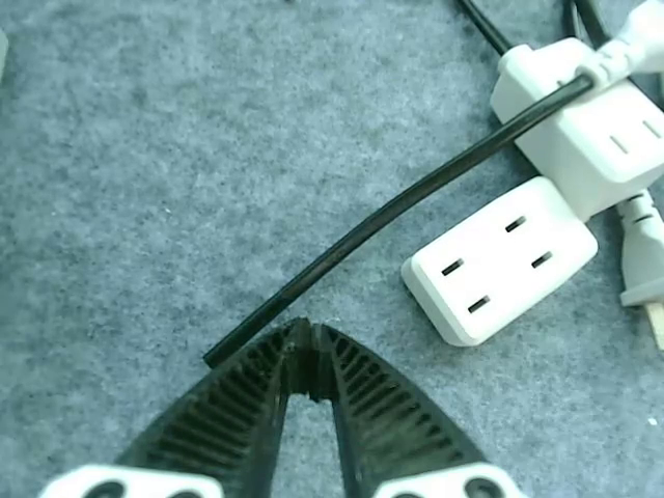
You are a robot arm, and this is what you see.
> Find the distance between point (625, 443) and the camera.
13.5 cm.
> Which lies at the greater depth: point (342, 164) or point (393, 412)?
Point (342, 164).
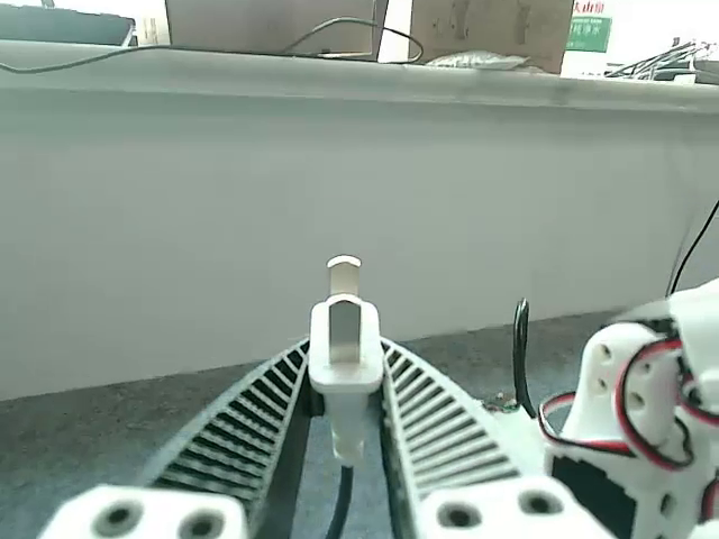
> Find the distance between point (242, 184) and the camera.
42.2 cm.
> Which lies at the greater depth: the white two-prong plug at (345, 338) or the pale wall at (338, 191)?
The pale wall.
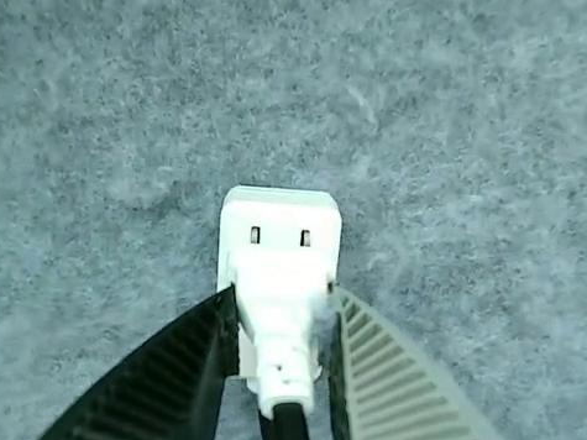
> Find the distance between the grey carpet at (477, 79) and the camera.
14.4 cm.
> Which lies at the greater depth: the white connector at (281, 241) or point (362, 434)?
The white connector at (281, 241).
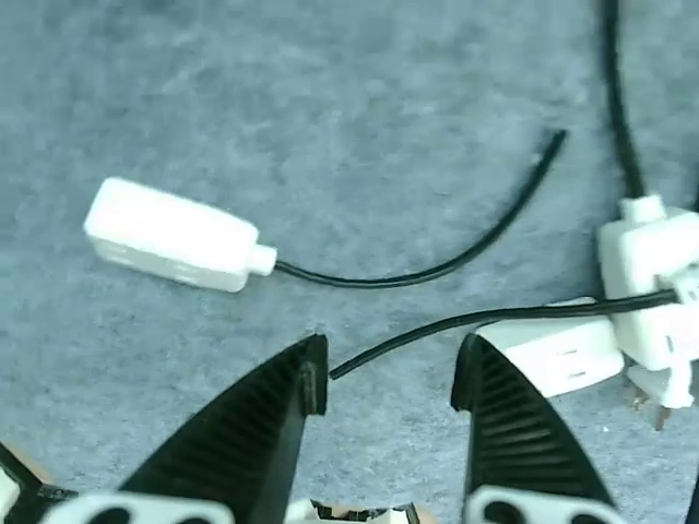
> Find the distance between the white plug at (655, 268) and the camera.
16.1 cm.
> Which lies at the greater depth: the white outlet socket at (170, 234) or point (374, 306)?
Point (374, 306).
